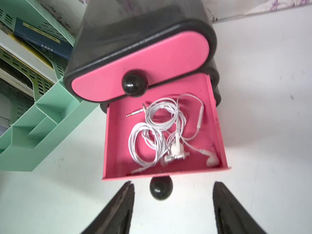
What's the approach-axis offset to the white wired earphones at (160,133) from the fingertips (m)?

Close to 0.096 metres.

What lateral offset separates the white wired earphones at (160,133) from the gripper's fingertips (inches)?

0.6 inches to the left to line up with the white wired earphones at (160,133).

